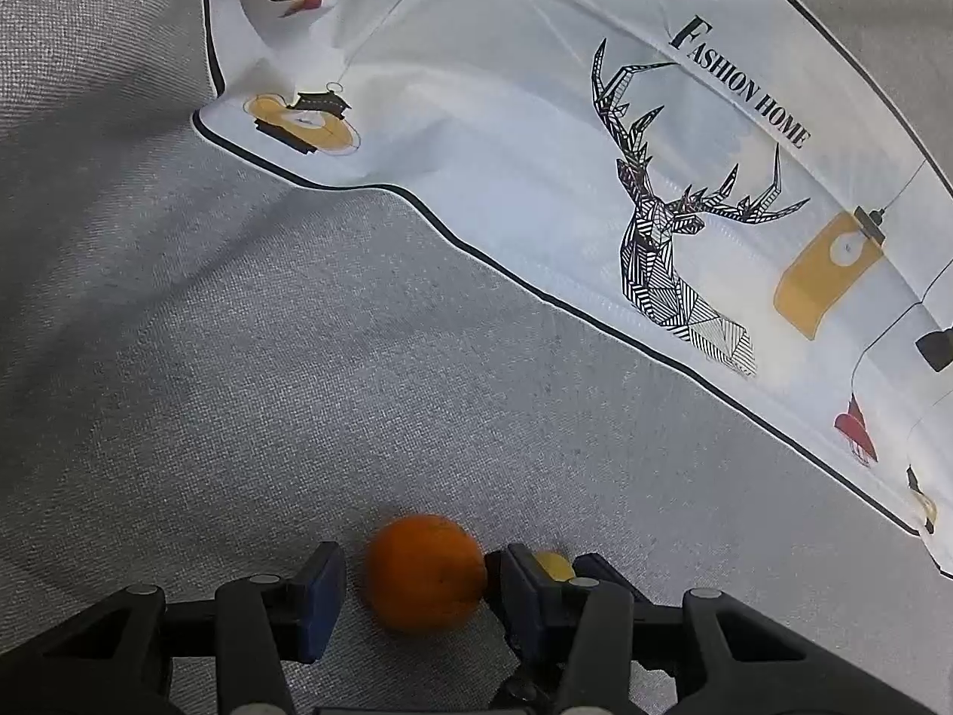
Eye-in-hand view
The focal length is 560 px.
**For my lab report, what is the width of the orange at 426,577?**
I'd say 0.036 metres.

**Give me the range from the camera to the orange at 426,577.**
The depth is 0.162 metres.

